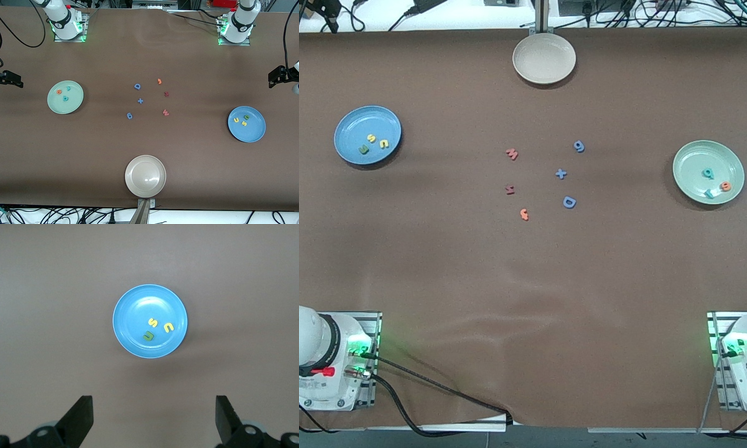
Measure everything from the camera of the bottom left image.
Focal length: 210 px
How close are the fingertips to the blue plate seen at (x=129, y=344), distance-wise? 0.417 m
